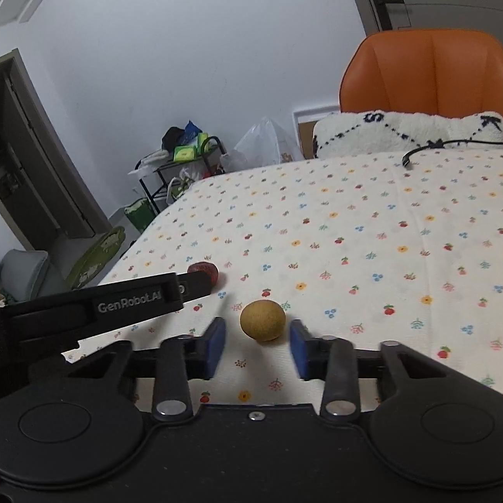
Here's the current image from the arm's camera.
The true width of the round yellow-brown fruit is 2.7 cm.
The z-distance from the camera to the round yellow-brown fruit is 16.7 cm.
